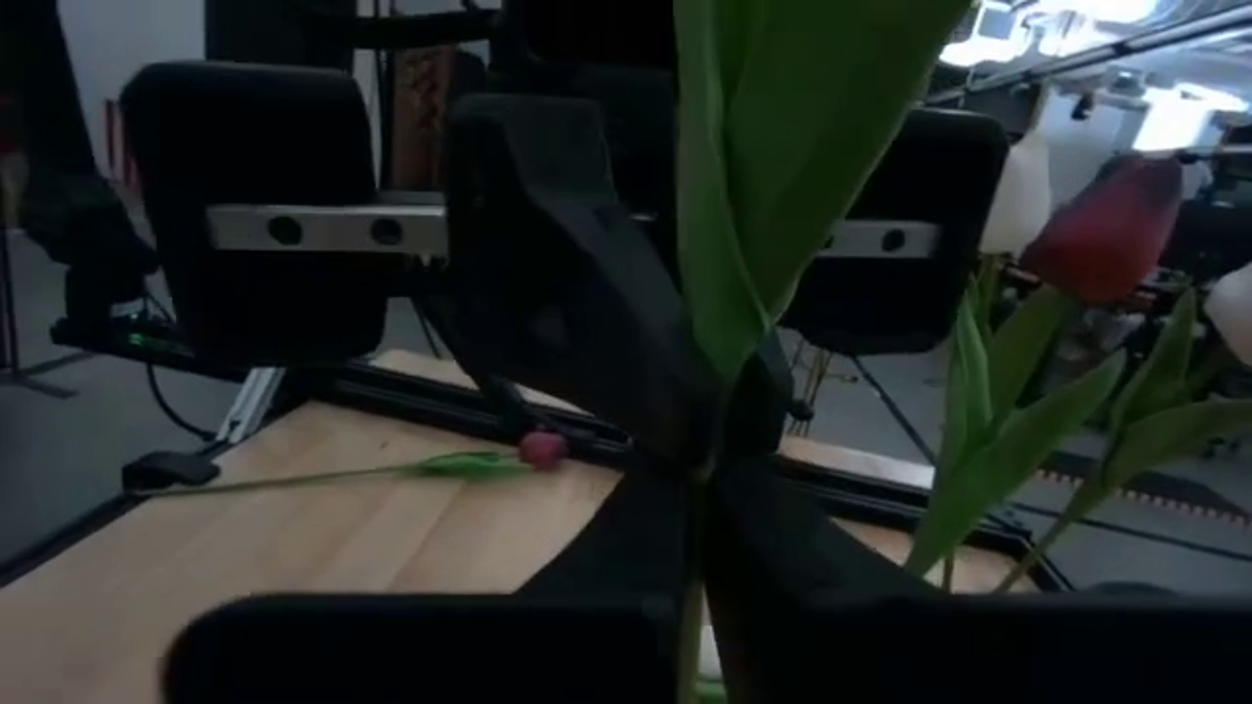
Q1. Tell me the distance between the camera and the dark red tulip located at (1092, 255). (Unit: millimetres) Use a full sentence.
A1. The z-distance from the camera to the dark red tulip located at (1092, 255) is 195mm.

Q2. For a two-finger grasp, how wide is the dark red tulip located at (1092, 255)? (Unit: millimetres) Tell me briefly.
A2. The dark red tulip located at (1092, 255) is roughly 30mm across.

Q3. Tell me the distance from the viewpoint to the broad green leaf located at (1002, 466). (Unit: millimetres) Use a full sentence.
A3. The distance between the camera and the broad green leaf located at (1002, 466) comes out to 203mm.

